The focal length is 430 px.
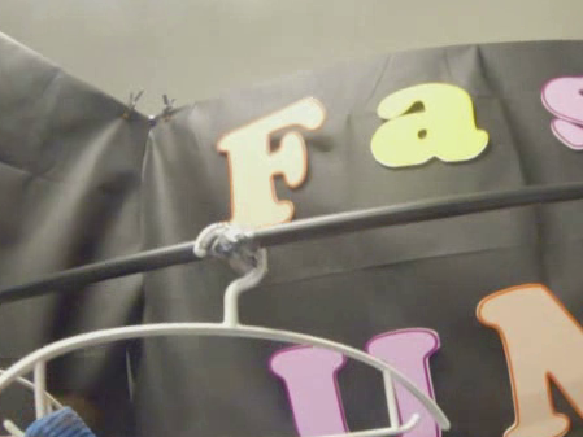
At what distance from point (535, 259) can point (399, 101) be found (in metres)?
0.495

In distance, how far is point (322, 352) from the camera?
670 millimetres

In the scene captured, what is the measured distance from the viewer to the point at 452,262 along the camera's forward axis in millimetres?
649

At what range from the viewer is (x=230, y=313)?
0.980ft

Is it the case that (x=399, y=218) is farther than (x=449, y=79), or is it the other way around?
(x=449, y=79)

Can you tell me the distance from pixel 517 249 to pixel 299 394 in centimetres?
47.6

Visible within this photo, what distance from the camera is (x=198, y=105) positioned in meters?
1.124

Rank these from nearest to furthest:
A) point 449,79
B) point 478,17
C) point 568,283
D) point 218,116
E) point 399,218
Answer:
point 399,218 < point 568,283 < point 449,79 < point 218,116 < point 478,17

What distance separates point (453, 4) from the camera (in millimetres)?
1829

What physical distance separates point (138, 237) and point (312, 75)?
1.976 feet

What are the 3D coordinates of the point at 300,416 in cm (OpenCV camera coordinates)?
(-0.6, 37.9, 64.0)

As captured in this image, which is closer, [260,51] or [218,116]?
[218,116]

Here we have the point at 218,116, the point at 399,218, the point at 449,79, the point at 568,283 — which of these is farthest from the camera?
the point at 218,116

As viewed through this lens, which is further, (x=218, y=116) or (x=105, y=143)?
(x=218, y=116)

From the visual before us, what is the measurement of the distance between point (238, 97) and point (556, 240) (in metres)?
0.869

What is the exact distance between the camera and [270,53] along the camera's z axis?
202.4 centimetres

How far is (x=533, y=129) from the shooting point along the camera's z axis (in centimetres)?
73.9

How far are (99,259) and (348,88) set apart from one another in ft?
2.250

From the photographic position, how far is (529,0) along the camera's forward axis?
1.737m

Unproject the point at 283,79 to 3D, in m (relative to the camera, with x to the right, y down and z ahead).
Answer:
(-0.046, -0.415, 1.052)

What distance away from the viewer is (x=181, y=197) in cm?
95.4

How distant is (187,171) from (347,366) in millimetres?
635

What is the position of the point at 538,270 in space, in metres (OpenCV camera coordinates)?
(0.402, 0.090, 0.587)
